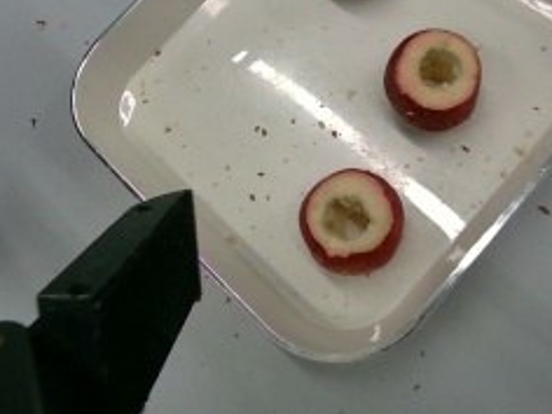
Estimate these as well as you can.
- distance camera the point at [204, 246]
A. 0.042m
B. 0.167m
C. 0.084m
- B.
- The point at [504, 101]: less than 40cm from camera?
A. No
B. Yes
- B.
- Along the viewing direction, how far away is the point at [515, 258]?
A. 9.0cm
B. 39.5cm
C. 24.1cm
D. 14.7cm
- D.
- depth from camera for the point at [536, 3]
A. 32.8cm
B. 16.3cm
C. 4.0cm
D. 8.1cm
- B.
